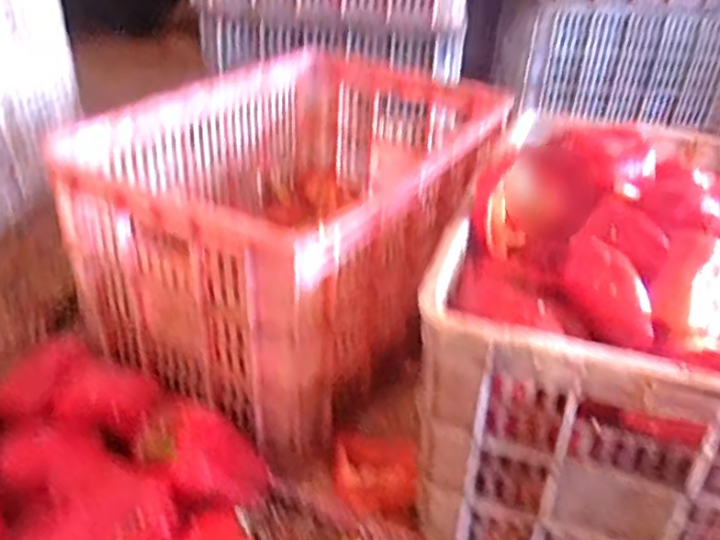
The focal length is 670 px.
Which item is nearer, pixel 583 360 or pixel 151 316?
pixel 583 360

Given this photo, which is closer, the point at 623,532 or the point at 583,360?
the point at 583,360

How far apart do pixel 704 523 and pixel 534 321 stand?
0.20 meters

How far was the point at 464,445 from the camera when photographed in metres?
0.57

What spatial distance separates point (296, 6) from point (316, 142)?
32.0 centimetres

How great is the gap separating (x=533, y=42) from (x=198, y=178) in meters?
1.01

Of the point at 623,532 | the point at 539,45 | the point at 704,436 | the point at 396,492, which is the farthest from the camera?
the point at 539,45

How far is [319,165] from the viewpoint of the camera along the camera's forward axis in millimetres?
1099

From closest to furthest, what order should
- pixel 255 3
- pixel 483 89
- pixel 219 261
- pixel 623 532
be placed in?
pixel 623 532, pixel 219 261, pixel 483 89, pixel 255 3

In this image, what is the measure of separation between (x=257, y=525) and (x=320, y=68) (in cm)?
69.5

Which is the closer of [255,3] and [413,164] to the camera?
[413,164]

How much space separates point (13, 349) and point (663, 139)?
0.87 metres

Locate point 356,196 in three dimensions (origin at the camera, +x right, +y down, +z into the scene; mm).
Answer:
(-5, -124, 1124)

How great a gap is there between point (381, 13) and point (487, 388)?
2.968 feet

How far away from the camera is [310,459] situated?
0.70 m

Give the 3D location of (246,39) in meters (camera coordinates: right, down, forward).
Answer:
(-0.219, -0.444, 1.296)

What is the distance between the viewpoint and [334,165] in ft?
3.65

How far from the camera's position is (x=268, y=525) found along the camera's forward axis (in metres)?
0.68

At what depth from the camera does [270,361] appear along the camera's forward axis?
2.121ft

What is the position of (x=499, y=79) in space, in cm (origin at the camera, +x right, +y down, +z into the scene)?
(37.3, -51.1, 177.7)

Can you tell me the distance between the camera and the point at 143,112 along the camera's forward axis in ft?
2.64

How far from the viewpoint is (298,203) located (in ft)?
3.46

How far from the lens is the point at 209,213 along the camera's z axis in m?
0.59
